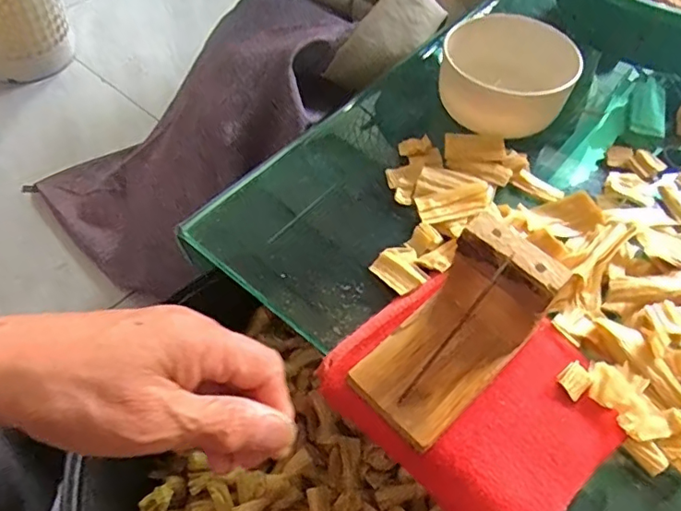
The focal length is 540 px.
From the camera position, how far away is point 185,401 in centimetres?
23.2

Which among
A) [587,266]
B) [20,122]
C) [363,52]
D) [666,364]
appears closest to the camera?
[666,364]

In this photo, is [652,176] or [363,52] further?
[363,52]

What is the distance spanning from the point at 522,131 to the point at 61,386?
1.269 ft

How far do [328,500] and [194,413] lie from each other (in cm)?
22.8

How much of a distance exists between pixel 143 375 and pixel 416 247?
0.746 ft

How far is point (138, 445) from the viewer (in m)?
0.220

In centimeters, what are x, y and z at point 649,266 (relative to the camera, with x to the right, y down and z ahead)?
(22.0, 0.8, 38.7)

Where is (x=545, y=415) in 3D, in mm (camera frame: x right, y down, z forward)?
(121, 94, 319)

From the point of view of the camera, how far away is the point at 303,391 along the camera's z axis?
1.499 feet

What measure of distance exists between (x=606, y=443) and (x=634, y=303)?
9.9cm

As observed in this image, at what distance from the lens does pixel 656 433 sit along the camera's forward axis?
0.975 ft

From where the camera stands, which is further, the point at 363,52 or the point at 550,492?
the point at 363,52

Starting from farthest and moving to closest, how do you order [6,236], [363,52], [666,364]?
1. [6,236]
2. [363,52]
3. [666,364]

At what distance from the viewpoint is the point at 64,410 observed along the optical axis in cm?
21.0

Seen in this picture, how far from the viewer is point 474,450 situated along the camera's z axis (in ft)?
1.013

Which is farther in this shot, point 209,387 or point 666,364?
point 666,364

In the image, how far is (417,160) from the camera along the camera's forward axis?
0.440m

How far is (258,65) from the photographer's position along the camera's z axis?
0.634 m

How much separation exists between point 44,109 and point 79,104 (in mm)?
68

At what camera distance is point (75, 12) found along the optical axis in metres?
1.643

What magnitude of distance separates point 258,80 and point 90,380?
19.12 inches

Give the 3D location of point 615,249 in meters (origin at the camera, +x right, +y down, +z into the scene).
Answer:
(0.193, -0.004, 0.380)
